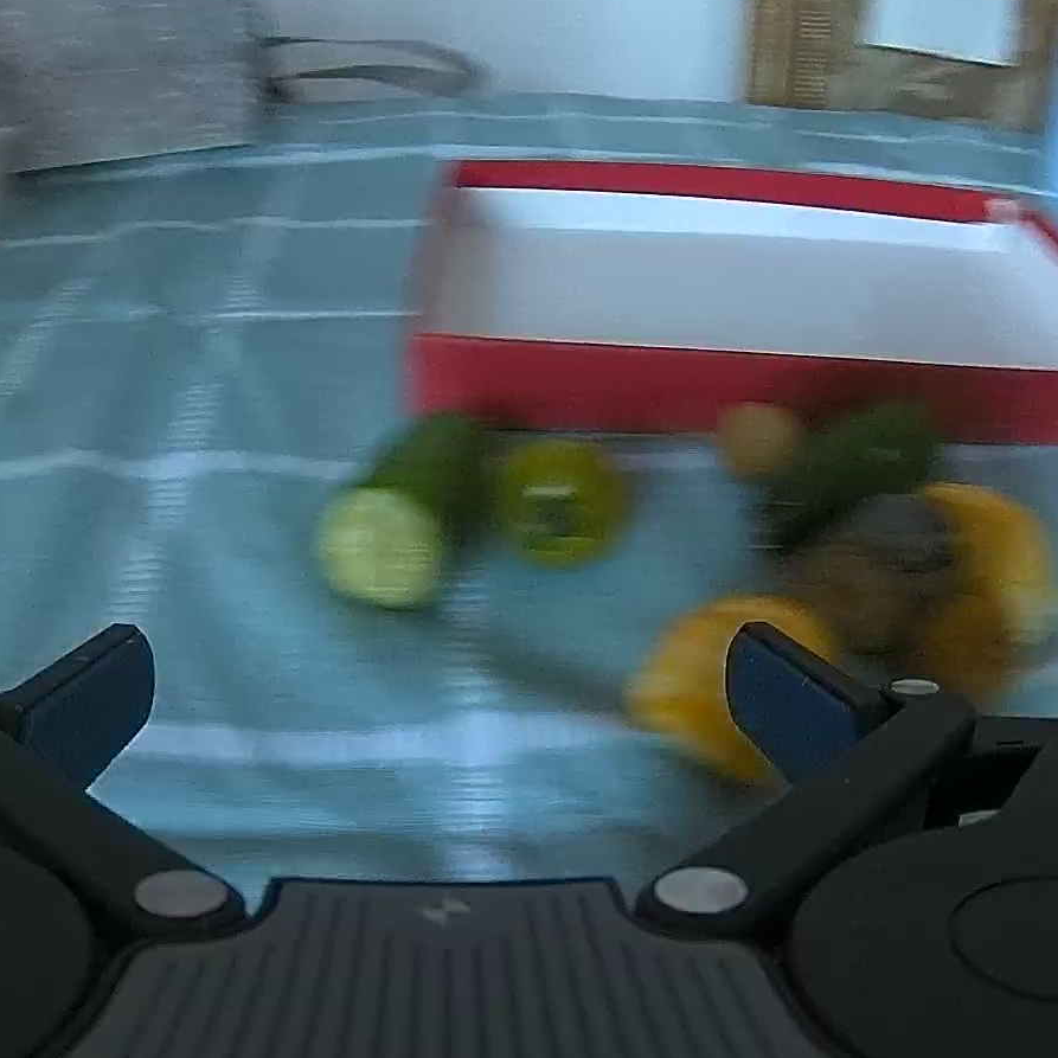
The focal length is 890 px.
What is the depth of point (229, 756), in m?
0.187
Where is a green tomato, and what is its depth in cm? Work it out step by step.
Location: (559, 504)
Opposite edges: (493, 503), (632, 503)
Size in the image = 632 − 493 = 139 px
True size ≈ 3.7 cm
Depth = focal length × true size / size in the image = 890 × 3.7 / 139 = 23.7 cm
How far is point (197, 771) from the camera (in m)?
0.183
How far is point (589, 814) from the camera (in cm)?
17.4
